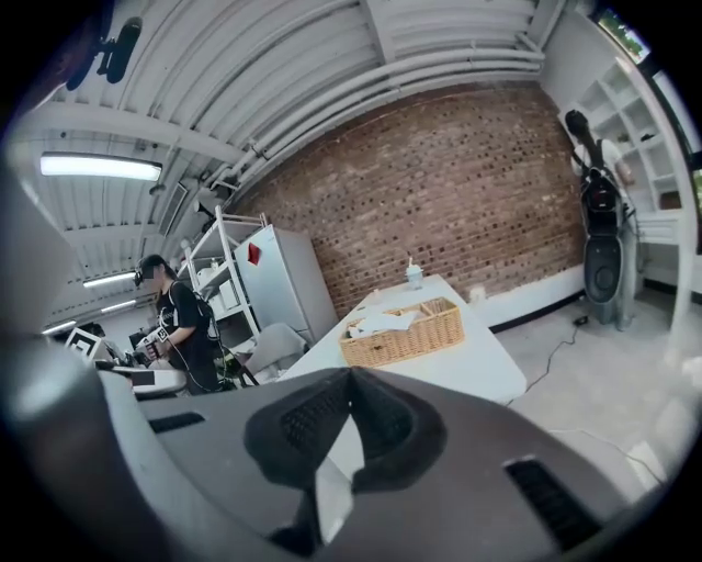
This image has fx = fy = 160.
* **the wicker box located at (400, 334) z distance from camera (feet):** 1.2
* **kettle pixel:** Not in the image
